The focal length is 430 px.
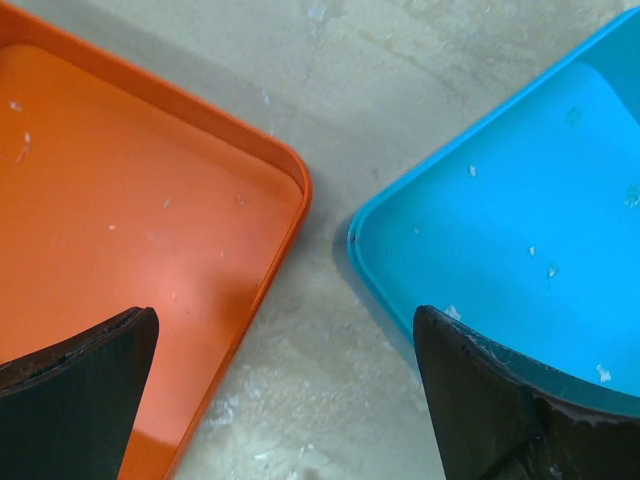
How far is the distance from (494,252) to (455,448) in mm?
146

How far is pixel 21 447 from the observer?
7.5cm

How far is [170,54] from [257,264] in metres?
0.121

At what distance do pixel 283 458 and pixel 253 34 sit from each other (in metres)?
0.224

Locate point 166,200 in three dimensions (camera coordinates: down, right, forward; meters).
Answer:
(-0.020, -0.080, 0.221)

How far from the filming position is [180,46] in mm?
227

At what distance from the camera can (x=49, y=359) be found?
0.091m

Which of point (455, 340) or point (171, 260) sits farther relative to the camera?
point (171, 260)

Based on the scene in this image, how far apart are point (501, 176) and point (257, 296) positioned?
146 millimetres

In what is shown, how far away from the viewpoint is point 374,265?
0.227m

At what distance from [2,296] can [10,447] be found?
175 millimetres

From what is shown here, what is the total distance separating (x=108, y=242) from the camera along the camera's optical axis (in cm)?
21.7

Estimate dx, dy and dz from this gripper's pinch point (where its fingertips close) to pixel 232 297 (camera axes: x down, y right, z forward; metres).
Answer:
(0.003, -0.032, 0.073)

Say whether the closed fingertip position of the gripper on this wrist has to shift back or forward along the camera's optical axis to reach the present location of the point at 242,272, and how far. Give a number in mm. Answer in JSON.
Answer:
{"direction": "forward", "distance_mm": 74}

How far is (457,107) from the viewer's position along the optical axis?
23.9cm

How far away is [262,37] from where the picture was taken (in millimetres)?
231

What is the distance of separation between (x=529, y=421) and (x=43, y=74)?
0.259 m

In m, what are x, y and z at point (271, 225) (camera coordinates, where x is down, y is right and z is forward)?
(-0.008, -0.025, 0.225)

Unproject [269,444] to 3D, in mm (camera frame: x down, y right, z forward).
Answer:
(105, -26, 218)

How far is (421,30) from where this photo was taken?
0.240m

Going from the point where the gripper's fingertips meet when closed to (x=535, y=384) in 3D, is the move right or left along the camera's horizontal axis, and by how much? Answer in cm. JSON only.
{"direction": "right", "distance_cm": 5.3}

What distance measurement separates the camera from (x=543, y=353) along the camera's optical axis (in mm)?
234

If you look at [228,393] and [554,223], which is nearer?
[228,393]

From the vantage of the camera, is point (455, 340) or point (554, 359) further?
point (554, 359)

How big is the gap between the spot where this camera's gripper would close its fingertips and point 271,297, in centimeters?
7.7
